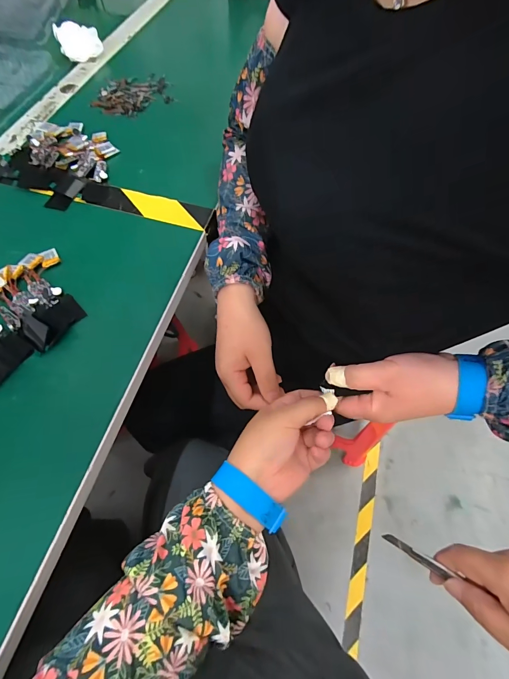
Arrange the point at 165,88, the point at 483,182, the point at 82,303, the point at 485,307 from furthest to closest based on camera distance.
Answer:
the point at 165,88, the point at 82,303, the point at 485,307, the point at 483,182

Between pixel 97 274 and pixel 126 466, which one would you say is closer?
pixel 97 274

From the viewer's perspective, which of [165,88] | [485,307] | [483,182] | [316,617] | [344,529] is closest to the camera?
[483,182]

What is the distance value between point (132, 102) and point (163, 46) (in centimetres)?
17.9

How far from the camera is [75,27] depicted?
0.554 meters

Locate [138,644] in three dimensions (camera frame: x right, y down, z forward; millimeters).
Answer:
(-72, 189, 205)

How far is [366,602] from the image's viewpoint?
83.5 centimetres

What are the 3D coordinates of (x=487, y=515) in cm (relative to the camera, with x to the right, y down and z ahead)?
(65.4, 49.2, 92.6)

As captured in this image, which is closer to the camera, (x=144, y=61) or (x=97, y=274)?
(x=97, y=274)

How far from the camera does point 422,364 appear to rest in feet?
0.913

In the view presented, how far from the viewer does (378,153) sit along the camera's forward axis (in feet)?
0.859

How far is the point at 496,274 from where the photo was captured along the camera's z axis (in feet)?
0.850

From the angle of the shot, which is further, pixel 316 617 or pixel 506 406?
pixel 316 617

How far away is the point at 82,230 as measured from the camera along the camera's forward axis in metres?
0.397

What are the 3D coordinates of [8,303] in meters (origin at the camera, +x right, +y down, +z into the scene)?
(-0.251, -0.036, 0.338)

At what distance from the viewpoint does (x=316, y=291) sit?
0.324 metres

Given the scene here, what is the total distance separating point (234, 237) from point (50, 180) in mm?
269

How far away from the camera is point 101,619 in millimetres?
215

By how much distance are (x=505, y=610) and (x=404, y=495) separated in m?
0.822

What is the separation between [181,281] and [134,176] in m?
0.193

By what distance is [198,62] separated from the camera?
1.863ft

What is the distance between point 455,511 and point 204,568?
0.987 meters
